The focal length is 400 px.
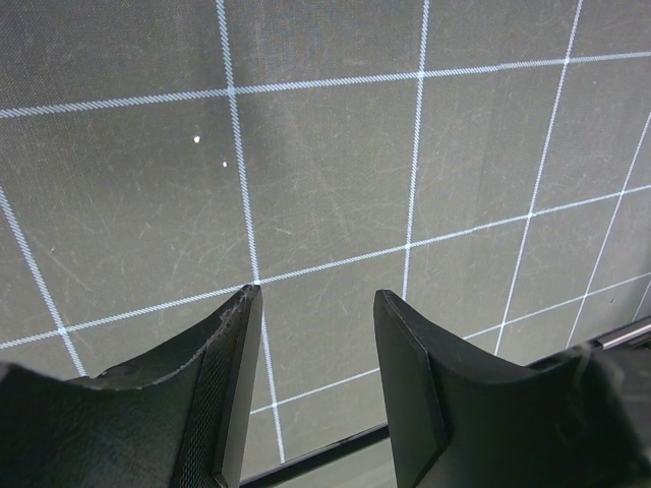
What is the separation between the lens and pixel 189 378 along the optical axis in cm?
7.0

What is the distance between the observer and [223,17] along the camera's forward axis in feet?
0.562

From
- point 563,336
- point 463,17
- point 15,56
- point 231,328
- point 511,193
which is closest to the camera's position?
point 231,328

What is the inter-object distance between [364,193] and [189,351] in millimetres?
171

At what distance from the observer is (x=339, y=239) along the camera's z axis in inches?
9.73

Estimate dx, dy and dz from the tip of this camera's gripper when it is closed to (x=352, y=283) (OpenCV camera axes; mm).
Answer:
(21, 6, 118)

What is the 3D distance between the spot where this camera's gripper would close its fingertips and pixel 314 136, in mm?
98

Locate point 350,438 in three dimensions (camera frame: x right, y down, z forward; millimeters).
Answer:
(21, 169, 349)

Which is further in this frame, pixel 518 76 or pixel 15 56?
pixel 518 76

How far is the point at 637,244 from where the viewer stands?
1.260ft

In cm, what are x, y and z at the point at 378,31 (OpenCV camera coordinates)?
(2.6, -10.8, 19.9)

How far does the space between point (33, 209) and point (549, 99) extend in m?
0.302

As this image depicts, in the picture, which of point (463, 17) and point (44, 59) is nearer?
point (44, 59)

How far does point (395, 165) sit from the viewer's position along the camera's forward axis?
0.782 ft

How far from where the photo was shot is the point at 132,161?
183mm

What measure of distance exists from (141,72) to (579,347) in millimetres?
481

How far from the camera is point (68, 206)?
181 mm

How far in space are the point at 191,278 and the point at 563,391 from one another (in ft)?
0.677

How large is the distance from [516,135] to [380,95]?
109 millimetres

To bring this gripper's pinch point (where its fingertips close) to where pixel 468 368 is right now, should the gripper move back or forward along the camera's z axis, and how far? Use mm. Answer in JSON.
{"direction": "back", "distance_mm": 77}

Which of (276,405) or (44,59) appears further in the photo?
(276,405)

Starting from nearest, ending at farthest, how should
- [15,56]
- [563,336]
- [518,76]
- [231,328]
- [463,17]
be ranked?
[231,328], [15,56], [463,17], [518,76], [563,336]

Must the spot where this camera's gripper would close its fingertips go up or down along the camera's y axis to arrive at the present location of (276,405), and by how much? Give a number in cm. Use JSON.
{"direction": "down", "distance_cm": 9.9}

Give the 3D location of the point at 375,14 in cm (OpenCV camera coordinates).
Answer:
(2.4, -11.4, 19.5)

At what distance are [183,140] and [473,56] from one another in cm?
16.6

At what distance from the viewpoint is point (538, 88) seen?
253 millimetres

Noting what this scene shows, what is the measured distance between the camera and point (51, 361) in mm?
211
